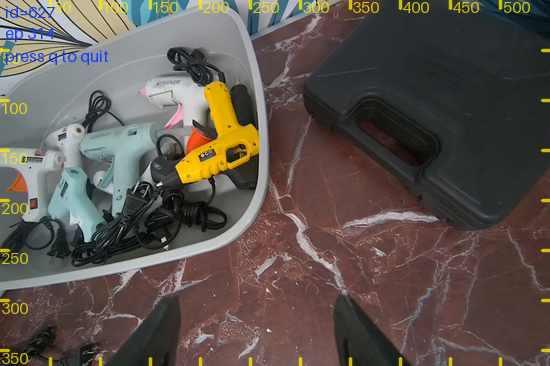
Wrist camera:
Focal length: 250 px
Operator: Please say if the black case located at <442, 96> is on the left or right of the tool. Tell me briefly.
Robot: I'd say right.
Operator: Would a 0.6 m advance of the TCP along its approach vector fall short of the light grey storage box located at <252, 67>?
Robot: Nope.
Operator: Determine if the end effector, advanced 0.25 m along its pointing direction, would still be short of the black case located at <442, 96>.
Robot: Nope.
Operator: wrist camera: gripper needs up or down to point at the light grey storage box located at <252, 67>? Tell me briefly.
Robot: Camera frame says up.
